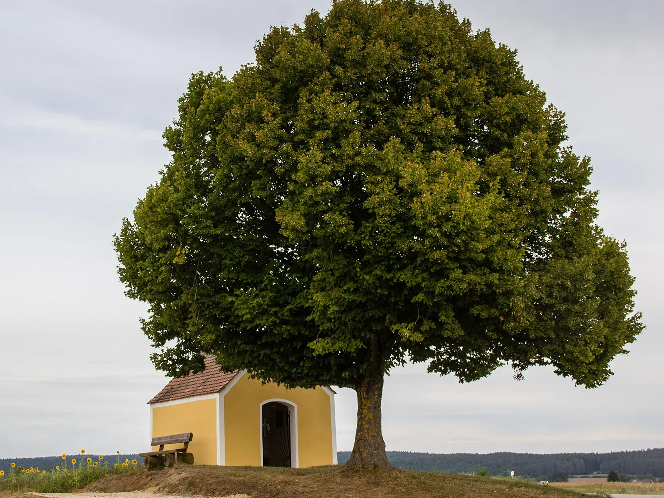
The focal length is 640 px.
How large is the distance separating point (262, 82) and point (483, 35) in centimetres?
642

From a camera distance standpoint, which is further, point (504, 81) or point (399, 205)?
point (504, 81)

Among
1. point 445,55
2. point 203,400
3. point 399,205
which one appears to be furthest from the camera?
point 203,400

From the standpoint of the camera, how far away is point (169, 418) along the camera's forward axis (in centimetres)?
2508

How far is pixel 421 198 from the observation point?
1326cm

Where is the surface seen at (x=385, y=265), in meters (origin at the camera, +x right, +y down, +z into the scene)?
(1.17, 0.37, 14.18)

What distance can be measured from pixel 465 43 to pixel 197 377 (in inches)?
625

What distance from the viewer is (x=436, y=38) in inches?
647

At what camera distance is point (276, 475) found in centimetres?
1776

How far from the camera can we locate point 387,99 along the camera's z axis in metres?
16.3

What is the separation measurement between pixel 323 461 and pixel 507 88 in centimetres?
1611

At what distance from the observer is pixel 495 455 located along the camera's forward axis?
4307 cm

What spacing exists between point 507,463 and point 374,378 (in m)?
26.4

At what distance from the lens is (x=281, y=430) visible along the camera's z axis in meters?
25.1

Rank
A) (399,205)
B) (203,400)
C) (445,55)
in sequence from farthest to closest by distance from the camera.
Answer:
(203,400) > (445,55) > (399,205)

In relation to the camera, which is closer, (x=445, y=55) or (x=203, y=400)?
(x=445, y=55)

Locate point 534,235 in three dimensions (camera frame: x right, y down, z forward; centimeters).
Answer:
(518, -35, 1654)

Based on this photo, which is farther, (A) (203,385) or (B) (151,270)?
(A) (203,385)

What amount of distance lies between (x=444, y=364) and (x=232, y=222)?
6.96 m

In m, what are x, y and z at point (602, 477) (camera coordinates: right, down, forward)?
(14.61, 12.36, 35.48)

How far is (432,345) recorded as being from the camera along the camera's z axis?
16833 millimetres

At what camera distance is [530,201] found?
623 inches

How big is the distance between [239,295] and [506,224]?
6.65 m
